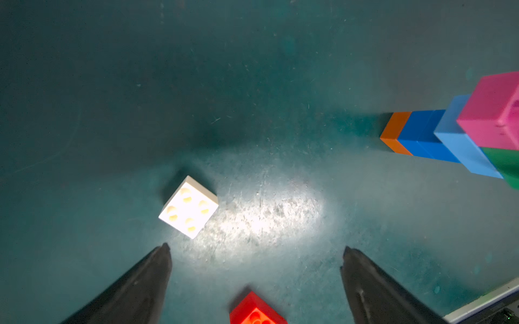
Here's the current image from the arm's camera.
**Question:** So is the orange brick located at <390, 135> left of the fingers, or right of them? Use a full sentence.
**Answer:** Relative to the end effector, the orange brick located at <390, 135> falls on the right.

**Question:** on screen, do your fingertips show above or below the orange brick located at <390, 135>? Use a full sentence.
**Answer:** In the image, the fingertips are below the orange brick located at <390, 135>.

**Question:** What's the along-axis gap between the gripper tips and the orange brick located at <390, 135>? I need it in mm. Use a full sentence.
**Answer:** In the pointing direction, the distance still to close between the jaws and the orange brick located at <390, 135> is 112 millimeters.

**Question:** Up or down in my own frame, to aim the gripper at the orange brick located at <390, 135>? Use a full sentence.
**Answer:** In the tool frame, pointing straight at the orange brick located at <390, 135> requires the gripper to move up.

